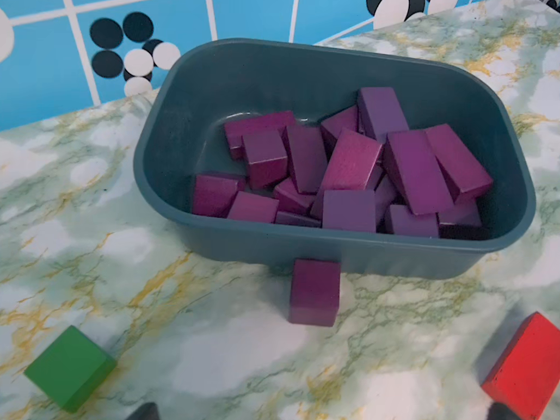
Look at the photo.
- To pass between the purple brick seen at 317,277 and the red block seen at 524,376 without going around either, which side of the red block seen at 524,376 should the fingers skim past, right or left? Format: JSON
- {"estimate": "left"}
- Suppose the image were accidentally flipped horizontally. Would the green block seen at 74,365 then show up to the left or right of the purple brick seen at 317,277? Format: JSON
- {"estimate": "right"}
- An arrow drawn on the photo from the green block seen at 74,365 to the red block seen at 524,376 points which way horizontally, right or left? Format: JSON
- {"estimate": "right"}
